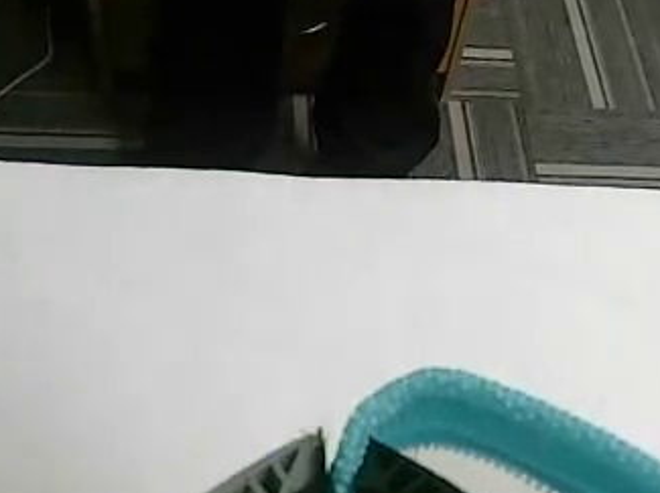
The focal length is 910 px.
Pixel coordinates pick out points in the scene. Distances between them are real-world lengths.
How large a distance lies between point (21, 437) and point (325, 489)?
0.196 meters

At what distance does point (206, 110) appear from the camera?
1.145 meters

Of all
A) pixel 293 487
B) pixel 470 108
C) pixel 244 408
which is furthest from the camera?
pixel 470 108

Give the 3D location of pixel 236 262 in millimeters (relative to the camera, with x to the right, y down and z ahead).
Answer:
(-34, 6, 336)

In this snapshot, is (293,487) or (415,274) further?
(415,274)

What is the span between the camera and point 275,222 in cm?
34.5

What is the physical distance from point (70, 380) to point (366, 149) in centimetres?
95.7

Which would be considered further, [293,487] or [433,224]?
[433,224]

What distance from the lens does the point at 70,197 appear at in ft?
1.125

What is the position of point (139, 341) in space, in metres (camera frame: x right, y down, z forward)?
(-0.065, 0.033, 0.318)

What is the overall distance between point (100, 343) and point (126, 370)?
0.013 m

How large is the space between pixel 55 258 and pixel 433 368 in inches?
5.48

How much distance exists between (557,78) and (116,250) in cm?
129.1

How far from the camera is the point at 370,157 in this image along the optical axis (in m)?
1.250

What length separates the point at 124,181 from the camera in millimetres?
348

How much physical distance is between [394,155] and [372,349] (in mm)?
943

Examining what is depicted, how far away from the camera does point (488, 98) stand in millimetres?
1475

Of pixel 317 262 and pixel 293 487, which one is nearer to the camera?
pixel 293 487

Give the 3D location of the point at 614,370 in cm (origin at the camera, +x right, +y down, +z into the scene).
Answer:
(10.4, 4.5, 33.0)

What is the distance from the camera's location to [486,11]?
5.143 ft

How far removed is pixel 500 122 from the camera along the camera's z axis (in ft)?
4.760

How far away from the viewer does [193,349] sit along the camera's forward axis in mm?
319

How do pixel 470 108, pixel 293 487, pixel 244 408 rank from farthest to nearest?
pixel 470 108, pixel 244 408, pixel 293 487
